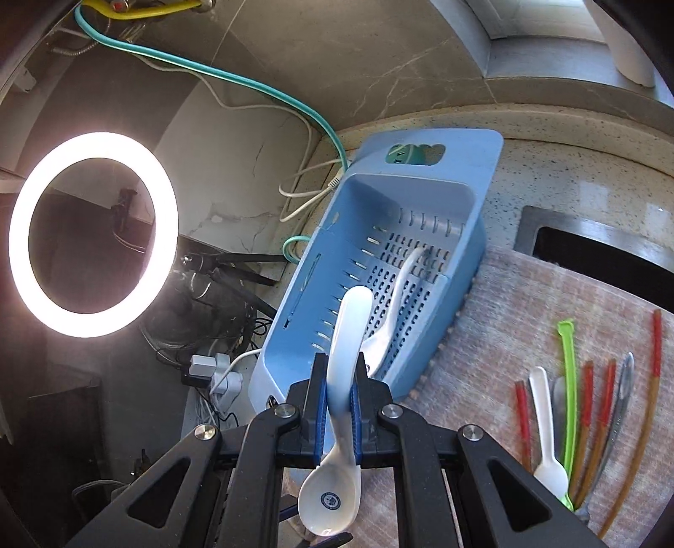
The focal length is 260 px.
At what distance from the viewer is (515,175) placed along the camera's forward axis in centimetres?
21.6

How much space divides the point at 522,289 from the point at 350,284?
0.213 metres

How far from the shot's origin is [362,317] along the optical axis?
9.6 cm

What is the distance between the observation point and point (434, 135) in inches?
8.14

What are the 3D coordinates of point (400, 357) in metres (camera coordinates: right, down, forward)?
(0.044, 0.045, 0.178)

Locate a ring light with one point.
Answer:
(91, 234)

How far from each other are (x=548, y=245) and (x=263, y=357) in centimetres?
34.4

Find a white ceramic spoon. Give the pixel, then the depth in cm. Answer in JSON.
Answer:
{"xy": [343, 380], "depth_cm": 9.7}

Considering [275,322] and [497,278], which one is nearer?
[497,278]

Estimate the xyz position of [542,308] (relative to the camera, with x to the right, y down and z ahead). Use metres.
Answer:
(0.153, 0.012, 0.152)

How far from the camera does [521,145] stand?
21.2 cm

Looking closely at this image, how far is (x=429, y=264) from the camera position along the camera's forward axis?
0.869 ft

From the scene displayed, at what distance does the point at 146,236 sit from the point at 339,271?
0.892ft

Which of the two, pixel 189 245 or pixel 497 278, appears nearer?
pixel 497 278

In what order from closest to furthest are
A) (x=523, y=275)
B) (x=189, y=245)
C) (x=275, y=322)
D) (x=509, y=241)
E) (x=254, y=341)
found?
(x=523, y=275) < (x=509, y=241) < (x=275, y=322) < (x=189, y=245) < (x=254, y=341)

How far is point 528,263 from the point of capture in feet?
0.547

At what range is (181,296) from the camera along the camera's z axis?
1.654 feet

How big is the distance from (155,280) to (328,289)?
23.7cm

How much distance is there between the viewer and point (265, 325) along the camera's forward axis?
451 millimetres
